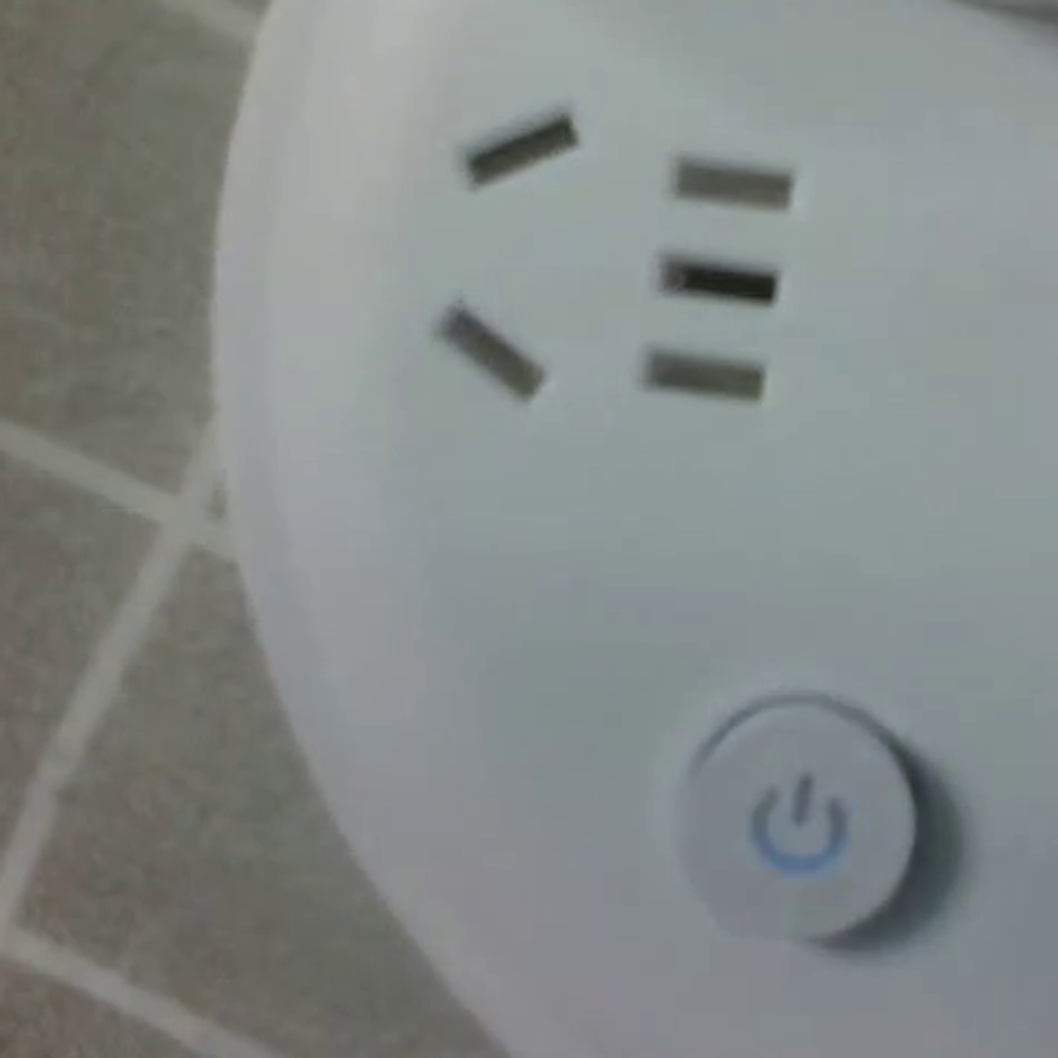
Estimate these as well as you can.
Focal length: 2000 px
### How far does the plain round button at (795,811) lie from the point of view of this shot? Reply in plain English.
The camera is separated from the plain round button at (795,811) by 135mm.

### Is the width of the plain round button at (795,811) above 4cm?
No

